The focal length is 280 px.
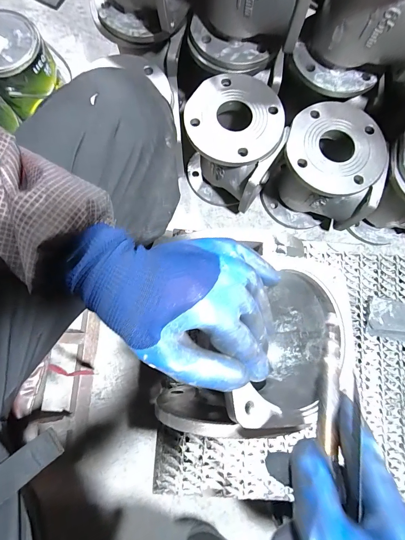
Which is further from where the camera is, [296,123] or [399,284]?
[296,123]

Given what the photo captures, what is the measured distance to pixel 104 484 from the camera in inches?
23.16

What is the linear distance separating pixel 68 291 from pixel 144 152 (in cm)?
15.4

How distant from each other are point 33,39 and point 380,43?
0.644 m

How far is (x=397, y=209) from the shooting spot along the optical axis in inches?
22.89

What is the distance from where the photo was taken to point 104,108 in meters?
0.249

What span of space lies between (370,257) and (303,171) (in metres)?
0.183

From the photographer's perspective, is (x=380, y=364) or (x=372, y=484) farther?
(x=380, y=364)

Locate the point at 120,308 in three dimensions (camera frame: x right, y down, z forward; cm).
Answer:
(-5.4, 2.5, 18.6)

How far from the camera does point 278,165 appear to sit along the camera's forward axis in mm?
673

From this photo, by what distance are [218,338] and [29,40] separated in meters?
0.731

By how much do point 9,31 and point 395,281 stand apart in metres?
0.872

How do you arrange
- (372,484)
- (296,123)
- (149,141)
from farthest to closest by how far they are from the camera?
1. (296,123)
2. (149,141)
3. (372,484)

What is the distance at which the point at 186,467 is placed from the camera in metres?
0.407

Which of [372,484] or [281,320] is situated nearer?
[372,484]

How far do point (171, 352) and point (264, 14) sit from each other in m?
0.529

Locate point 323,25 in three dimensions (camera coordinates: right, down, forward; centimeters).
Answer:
(20.0, -40.2, 46.6)

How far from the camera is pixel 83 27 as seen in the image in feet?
2.517

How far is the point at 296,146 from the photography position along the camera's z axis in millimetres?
506

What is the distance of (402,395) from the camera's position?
0.435 meters

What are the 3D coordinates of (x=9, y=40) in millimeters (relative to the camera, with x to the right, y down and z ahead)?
(-391, -464, 572)

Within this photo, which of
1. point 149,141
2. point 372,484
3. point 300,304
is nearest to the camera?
point 372,484

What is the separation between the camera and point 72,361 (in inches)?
24.64
